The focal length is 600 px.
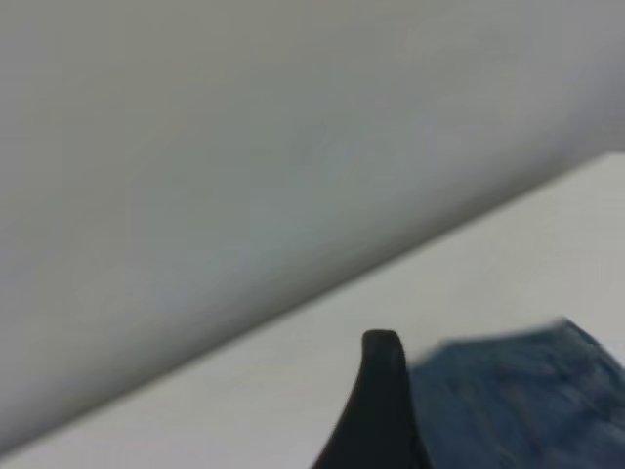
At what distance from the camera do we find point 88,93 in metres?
0.56

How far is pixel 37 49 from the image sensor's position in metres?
0.52

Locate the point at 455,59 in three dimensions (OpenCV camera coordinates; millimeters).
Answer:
(169, -226, 746)

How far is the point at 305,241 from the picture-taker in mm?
832

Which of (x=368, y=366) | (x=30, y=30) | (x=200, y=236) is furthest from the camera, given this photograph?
(x=200, y=236)

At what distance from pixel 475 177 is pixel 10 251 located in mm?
642

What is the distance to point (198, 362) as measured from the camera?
818mm

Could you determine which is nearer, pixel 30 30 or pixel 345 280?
pixel 30 30

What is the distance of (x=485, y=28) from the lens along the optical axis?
28.99 inches

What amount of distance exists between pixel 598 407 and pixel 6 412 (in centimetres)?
71.8

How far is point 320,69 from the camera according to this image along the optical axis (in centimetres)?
66.3

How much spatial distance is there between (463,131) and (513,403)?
0.38 meters

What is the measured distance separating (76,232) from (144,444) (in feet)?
0.91

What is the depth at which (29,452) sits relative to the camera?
2.466 ft

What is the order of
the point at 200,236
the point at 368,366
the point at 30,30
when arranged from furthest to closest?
the point at 200,236 > the point at 30,30 > the point at 368,366

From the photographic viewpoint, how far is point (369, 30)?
2.167 feet

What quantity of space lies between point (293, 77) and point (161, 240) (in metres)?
0.25

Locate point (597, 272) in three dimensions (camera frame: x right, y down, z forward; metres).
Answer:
(0.377, 0.042, 0.818)

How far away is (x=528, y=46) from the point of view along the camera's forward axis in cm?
79.0

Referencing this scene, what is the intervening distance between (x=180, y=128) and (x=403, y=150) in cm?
31.7

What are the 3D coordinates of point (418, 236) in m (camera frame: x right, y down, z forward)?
(0.158, -0.007, 0.947)

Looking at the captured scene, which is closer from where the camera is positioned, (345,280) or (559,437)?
(559,437)
